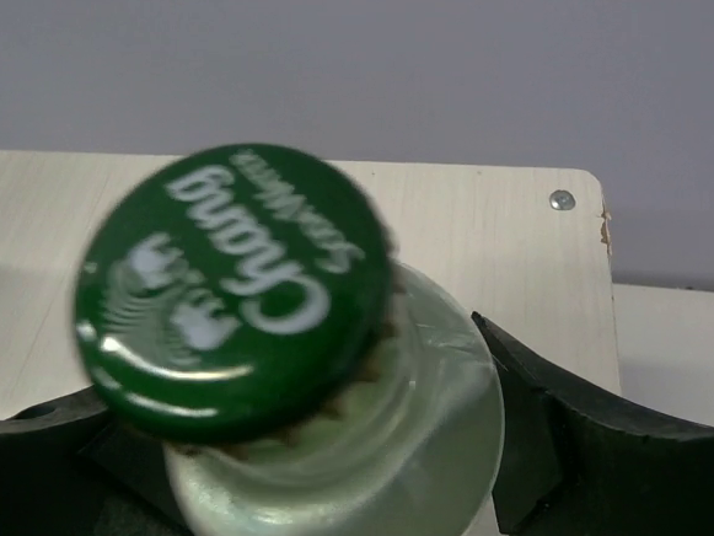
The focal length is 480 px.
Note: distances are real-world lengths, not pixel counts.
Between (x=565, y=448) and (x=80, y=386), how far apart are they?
0.215 meters

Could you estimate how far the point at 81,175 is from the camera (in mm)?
274

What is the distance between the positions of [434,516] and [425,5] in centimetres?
29.4

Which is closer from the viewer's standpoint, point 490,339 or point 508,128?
point 490,339

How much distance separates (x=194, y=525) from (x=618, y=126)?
0.384m

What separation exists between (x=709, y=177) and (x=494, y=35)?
0.232 meters

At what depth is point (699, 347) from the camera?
514 millimetres

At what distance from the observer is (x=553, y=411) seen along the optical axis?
77 millimetres

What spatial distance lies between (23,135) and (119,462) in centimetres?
52.1

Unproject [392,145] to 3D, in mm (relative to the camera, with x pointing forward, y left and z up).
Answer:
(406, -30, 103)

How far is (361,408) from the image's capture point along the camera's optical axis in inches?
2.88

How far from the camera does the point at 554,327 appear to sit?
0.199 metres

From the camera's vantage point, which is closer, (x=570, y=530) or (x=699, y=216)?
(x=570, y=530)

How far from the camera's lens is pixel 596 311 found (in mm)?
199

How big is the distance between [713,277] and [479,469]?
22.69 inches

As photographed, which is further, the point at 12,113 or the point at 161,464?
the point at 12,113

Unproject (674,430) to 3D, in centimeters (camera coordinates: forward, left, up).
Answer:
(5.9, -4.0, -2.1)

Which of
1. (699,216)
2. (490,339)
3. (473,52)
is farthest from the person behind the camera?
(699,216)

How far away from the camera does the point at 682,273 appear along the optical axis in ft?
1.731

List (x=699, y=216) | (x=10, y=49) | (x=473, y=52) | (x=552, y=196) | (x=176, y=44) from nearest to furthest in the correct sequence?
(x=552, y=196) → (x=473, y=52) → (x=176, y=44) → (x=10, y=49) → (x=699, y=216)

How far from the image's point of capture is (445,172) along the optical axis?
0.245 metres

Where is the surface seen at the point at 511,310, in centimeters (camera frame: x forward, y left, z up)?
(20.5, -6.7, -1.8)

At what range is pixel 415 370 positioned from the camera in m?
0.082
